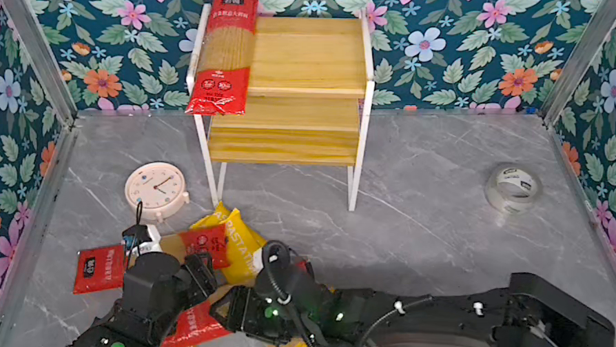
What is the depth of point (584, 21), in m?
1.069
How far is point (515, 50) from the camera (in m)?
1.135
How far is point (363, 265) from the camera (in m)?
0.978
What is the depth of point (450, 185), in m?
1.100
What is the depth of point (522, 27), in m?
1.087
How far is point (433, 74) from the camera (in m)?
1.190
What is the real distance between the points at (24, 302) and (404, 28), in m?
0.940
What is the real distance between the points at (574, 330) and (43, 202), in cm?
104.0
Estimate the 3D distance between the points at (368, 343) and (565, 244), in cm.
61.0
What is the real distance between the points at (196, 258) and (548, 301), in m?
0.472
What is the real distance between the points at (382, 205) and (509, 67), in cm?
45.0
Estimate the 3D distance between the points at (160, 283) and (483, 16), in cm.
85.7
